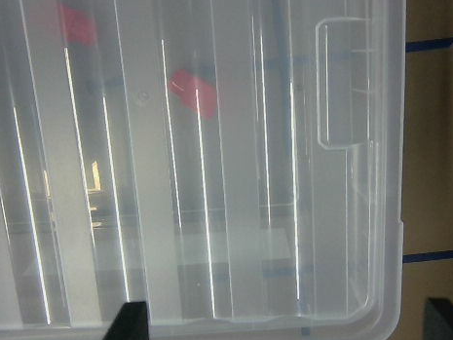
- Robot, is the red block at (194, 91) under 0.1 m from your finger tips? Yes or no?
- no
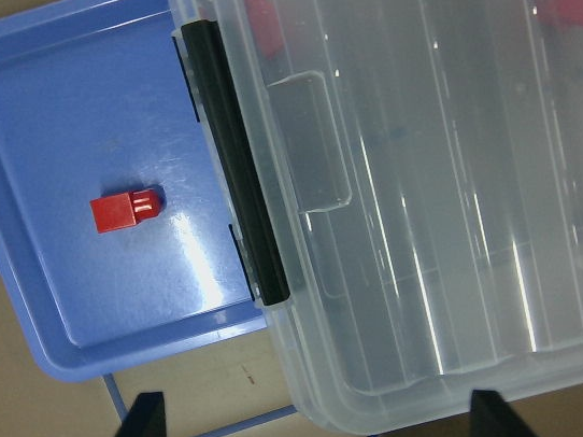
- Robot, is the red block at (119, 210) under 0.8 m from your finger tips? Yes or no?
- yes
